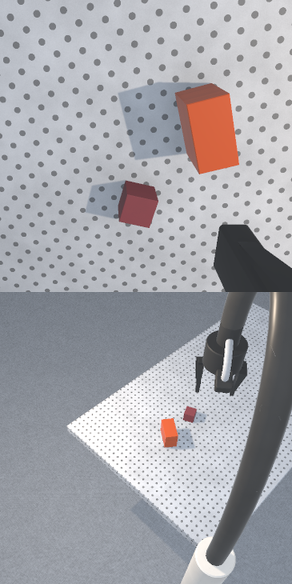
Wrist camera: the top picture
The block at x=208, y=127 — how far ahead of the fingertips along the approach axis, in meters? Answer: 0.174 m
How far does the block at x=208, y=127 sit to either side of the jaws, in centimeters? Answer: 8.4 cm right
